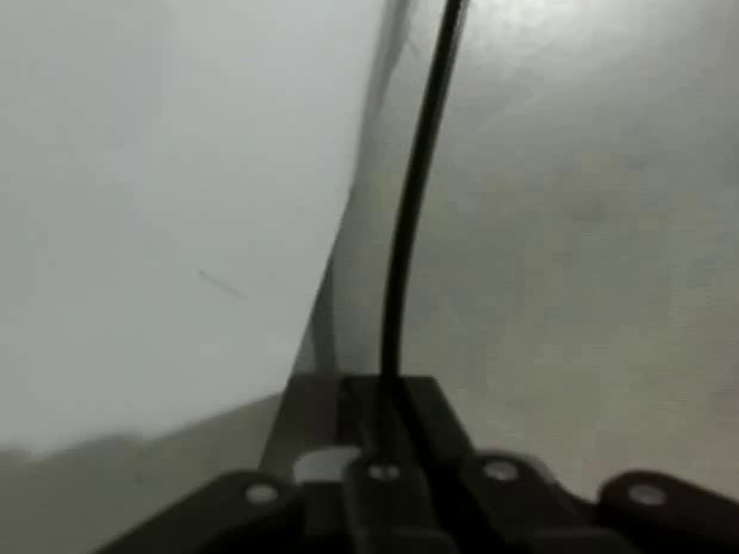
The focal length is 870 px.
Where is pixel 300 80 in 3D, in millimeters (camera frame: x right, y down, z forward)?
(-12, -34, 154)

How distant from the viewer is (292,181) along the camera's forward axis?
15.6 cm

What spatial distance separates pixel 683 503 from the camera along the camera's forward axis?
12.3 centimetres

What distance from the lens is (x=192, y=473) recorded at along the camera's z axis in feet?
0.51

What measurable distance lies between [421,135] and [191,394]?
0.06 meters

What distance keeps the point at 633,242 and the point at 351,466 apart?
0.10 m

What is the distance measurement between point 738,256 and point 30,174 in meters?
0.16

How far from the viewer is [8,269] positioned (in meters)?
0.14

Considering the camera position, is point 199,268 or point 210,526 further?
point 199,268

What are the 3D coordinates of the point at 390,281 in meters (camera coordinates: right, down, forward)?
(0.003, 0.001, 0.166)

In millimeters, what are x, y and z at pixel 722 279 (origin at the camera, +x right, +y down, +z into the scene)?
(79, 1, 214)

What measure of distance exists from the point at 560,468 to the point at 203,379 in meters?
0.09

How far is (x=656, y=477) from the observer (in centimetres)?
12.9

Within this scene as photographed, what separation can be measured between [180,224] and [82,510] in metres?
0.05

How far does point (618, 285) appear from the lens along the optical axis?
7.90 inches

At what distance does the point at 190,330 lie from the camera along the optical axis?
0.497 ft

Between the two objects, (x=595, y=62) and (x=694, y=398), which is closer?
(x=595, y=62)

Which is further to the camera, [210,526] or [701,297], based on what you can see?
[701,297]

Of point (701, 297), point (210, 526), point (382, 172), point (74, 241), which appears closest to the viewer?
point (210, 526)

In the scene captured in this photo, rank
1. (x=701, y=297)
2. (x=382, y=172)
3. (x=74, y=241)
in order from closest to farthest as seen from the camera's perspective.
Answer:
(x=74, y=241), (x=382, y=172), (x=701, y=297)

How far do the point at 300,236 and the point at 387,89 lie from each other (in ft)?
0.10

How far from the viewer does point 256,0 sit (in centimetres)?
14.7

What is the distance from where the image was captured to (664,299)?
207 mm
